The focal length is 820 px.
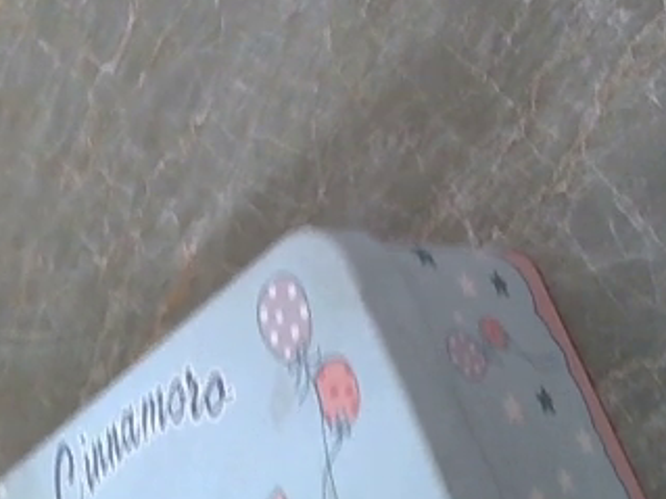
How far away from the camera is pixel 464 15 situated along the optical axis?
8.99 inches

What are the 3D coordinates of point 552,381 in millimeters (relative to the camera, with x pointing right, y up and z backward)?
(51, -31, -185)

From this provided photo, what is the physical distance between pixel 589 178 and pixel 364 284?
3.09 inches

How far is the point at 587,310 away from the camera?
0.656 ft

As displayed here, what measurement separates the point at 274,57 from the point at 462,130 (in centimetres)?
8.4

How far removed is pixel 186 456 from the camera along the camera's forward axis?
18.6 cm

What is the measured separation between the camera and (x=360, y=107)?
0.836 feet

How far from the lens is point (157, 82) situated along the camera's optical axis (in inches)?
12.92

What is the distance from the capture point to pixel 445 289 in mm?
174

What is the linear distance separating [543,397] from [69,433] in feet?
0.412

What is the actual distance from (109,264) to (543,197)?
0.205 metres

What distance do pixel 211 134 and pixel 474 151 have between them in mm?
116

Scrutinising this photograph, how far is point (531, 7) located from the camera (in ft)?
0.700

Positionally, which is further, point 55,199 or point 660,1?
point 55,199

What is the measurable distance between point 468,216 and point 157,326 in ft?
0.497

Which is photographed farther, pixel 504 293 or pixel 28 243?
pixel 28 243

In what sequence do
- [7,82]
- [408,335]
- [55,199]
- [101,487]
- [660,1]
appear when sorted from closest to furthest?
[408,335], [660,1], [101,487], [55,199], [7,82]

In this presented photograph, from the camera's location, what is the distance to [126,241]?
0.342 meters

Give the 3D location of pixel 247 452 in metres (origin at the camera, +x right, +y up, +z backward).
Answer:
(-0.018, -0.043, -0.172)

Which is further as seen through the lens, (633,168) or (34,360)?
(34,360)

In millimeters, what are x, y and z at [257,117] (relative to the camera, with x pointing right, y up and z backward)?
(-25, 45, -287)

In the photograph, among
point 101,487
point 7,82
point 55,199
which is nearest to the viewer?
point 101,487

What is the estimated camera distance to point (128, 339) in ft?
1.115
